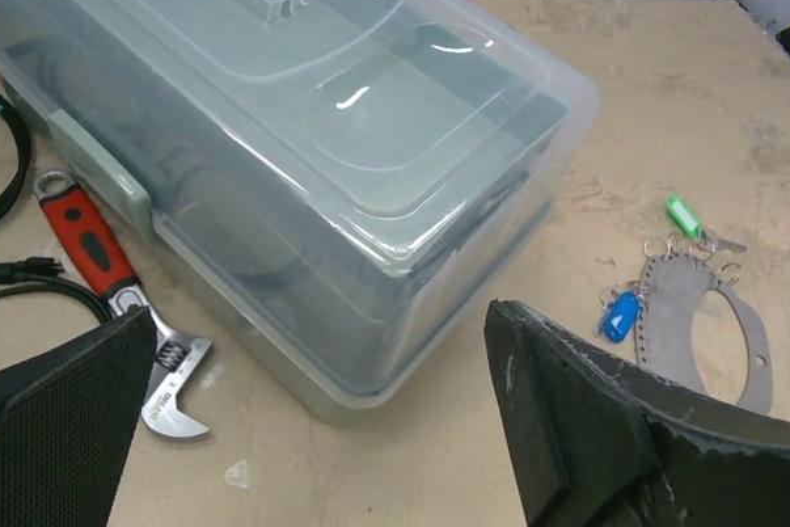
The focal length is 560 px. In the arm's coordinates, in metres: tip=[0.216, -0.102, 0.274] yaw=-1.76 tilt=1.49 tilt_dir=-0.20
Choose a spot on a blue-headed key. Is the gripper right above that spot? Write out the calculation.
Blue-headed key: at (622, 312)
Going straight down, the gripper lands at: (290, 501)
Offset right in the picture ≈ 0.265 m
Offset up in the picture ≈ 0.146 m
Picture right, in the arm's axes = (cos(yaw), sin(yaw)) = (cos(-1.76), sin(-1.76)) = (-0.188, -0.982)
Picture up, in the arm's axes = (-sin(yaw), cos(yaw)) = (0.982, -0.188)
Move = offset right × picture right + offset up × picture up = 0.265 × (-0.188, -0.982) + 0.146 × (0.982, -0.188) = (0.094, -0.288) m
New position = tip + move = (0.216, -0.102) + (0.094, -0.288) = (0.310, -0.390) m
Distance to move = √(0.094² + (-0.288)²) = 0.303 m
Lined up (within 0.02 m)? 0.303 ≥ 0.02, so no
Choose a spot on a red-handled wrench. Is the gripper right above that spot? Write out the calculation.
Red-handled wrench: at (104, 272)
Going straight down, the gripper lands at: (290, 501)
Offset right in the picture ≈ -0.148 m
Offset up in the picture ≈ 0.146 m
Picture right, in the arm's axes = (cos(yaw), sin(yaw)) = (cos(-1.76), sin(-1.76)) = (-0.188, -0.982)
Picture up, in the arm's axes = (-sin(yaw), cos(yaw)) = (0.982, -0.188)
Move = offset right × picture right + offset up × picture up = -0.148 × (-0.188, -0.982) + 0.146 × (0.982, -0.188) = (0.171, 0.118) m
New position = tip + move = (0.216, -0.102) + (0.171, 0.118) = (0.387, 0.016) m
Distance to move = √(0.171² + 0.118²) = 0.208 m
Lined up (within 0.02 m)? 0.208 ≥ 0.02, so no
